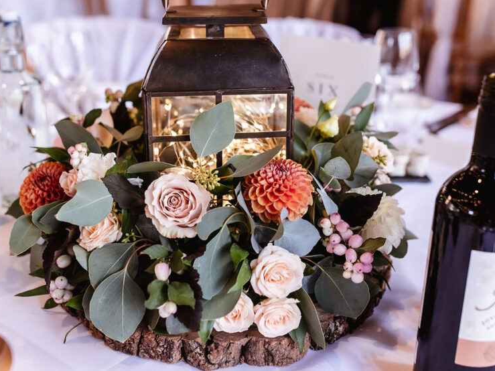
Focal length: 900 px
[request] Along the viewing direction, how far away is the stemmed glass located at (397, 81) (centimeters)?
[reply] 145.6 cm
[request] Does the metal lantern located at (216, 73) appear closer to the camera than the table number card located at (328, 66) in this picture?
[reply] Yes
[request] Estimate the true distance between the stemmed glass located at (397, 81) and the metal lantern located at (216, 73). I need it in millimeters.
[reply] 635 mm
